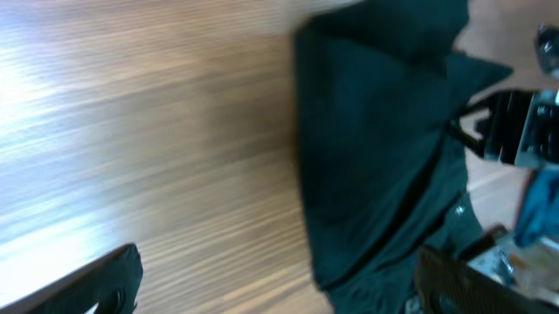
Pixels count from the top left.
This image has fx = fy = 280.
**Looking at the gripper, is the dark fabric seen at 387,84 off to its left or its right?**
right

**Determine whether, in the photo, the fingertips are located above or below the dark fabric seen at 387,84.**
below

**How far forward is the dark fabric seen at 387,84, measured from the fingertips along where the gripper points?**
22.6 cm

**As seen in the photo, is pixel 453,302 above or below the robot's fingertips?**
below

